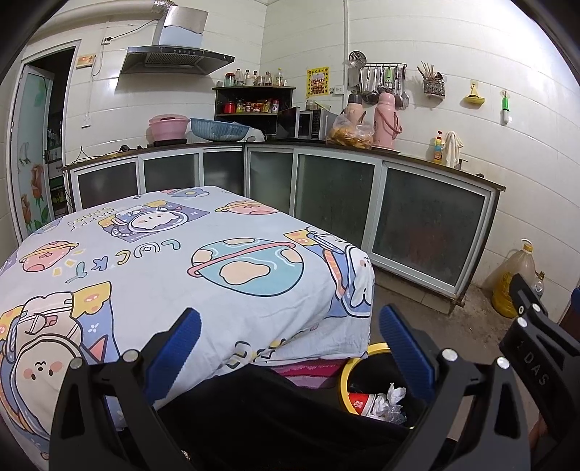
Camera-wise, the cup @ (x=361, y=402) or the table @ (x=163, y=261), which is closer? Closer: the table
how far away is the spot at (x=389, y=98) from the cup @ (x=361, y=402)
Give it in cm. It's about 160.3 cm.
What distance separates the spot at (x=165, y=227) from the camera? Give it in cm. That's 45.2 cm.
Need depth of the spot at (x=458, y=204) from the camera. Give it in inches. I'd estimate 32.2 in.
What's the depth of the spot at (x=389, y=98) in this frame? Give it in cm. It's about 111.9 cm away.
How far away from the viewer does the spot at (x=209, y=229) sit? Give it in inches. Approximately 17.8 in.
